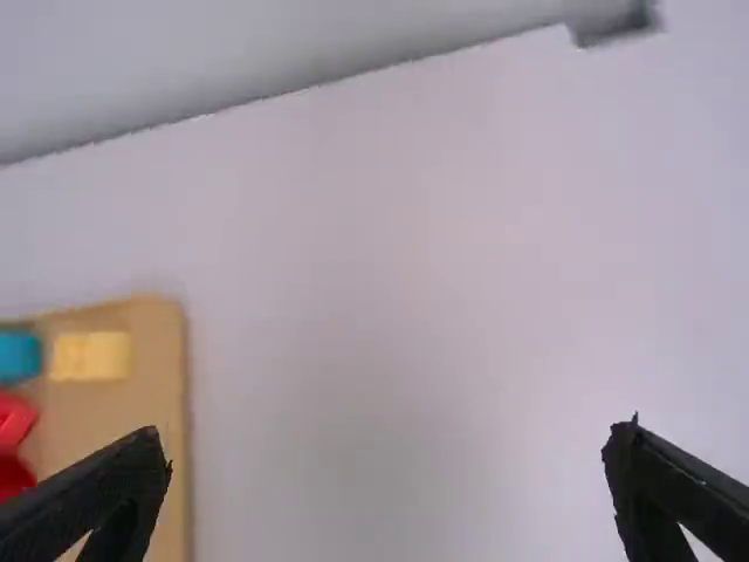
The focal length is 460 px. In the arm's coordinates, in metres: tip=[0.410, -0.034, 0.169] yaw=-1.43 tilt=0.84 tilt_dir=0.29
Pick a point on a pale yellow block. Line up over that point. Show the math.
Pale yellow block: at (93, 355)
Where the gripper would land: (441, 459)
Error right in the image: about -0.238 m
Error up in the image: about 0.069 m
Image right, in the arm's axes = (cos(yaw), sin(yaw)) = (cos(-1.43), sin(-1.43)) = (0.140, -0.990)
Image up, in the arm's axes = (-sin(yaw), cos(yaw)) = (0.990, 0.140)
Move = error right * image right + error up * image up = -0.238 * (0.140, -0.990) + 0.069 * (0.990, 0.140) = (0.035, 0.245) m
Target = tip + move = (0.410, -0.034) + (0.035, 0.245) = (0.445, 0.211) m
Length of the move = sqrt(0.035^2 + 0.245^2) = 0.247 m
Already lined up (within 0.02 m)? 0.247 >= 0.02, so no
